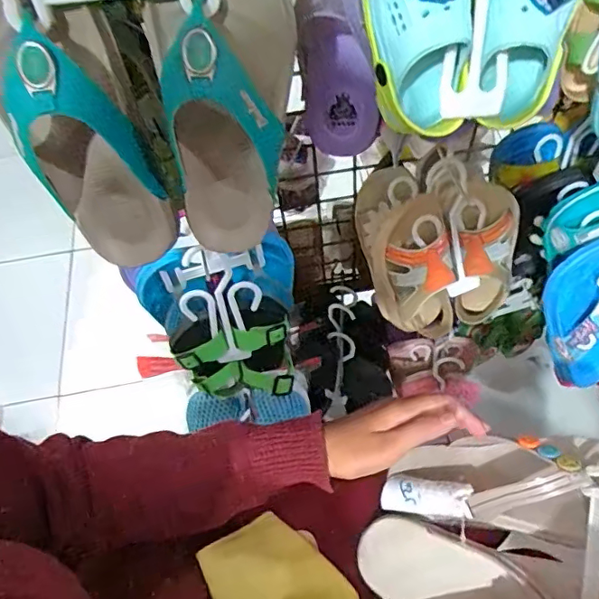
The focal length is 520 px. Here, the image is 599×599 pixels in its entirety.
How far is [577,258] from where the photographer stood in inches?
20.85

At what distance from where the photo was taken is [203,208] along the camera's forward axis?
0.385 metres

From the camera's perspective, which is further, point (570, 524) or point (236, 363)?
point (236, 363)

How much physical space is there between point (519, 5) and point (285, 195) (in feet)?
1.417

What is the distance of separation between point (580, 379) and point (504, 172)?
27.2 centimetres

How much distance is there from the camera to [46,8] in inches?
11.17

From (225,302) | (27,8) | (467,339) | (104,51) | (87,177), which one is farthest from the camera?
(467,339)

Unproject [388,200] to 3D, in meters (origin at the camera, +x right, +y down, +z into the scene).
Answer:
(0.110, -0.122, 0.635)

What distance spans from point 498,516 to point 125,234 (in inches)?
13.70

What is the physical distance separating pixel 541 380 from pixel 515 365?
0.063 m

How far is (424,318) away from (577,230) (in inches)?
8.45

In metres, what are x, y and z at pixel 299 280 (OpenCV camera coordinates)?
(0.001, -0.032, 0.872)

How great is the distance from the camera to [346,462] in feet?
1.252

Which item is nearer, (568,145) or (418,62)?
(418,62)

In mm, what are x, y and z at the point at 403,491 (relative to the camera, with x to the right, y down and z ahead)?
(86, 159, 425)

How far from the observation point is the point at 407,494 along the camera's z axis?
0.420 metres

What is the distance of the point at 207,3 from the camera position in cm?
29.4

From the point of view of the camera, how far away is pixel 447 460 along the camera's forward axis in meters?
0.443

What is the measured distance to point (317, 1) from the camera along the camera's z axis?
0.361m

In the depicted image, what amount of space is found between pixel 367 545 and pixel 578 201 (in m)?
0.411

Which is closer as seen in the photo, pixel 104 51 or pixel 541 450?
pixel 104 51

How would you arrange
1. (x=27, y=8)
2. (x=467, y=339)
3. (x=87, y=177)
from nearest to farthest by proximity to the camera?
(x=27, y=8)
(x=87, y=177)
(x=467, y=339)

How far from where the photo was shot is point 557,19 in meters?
0.296
